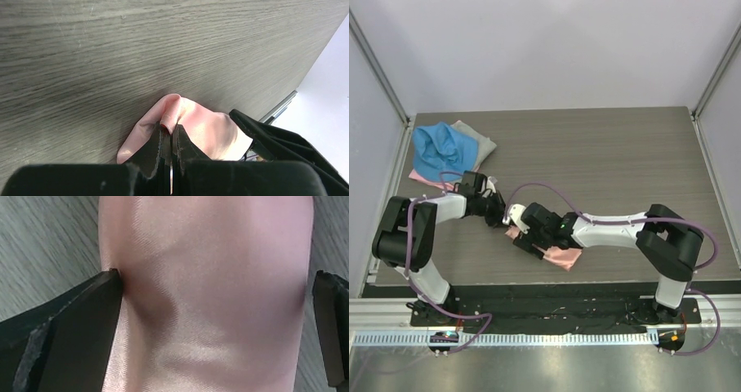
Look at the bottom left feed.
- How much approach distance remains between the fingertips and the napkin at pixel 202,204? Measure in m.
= 0.008
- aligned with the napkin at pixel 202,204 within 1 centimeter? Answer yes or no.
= No.
